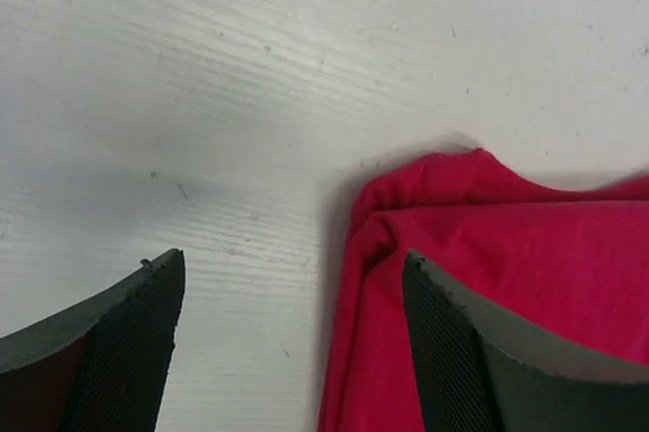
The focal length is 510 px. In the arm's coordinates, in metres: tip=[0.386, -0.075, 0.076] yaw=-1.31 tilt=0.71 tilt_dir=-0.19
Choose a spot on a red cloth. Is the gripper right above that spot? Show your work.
Red cloth: at (605, 266)
Spot straight below the gripper: (237, 225)
Error right in the picture ~ 0.183 m
Error up in the picture ~ -0.032 m
Picture right, in the arm's axes = (cos(yaw), sin(yaw)) = (cos(-1.31), sin(-1.31)) = (0.258, -0.966)
Picture up, in the arm's axes = (-sin(yaw), cos(yaw)) = (0.966, 0.258)
Move = error right * picture right + error up * picture up = 0.183 * (0.258, -0.966) + (-0.032) * (0.966, 0.258) = (0.016, -0.185) m
Target = tip + move = (0.386, -0.075) + (0.016, -0.185) = (0.402, -0.260) m
Length of the move = sqrt(0.016**2 + (-0.185)**2) = 0.186 m
Lined up (within 0.02 m)? 0.186 >= 0.02, so no
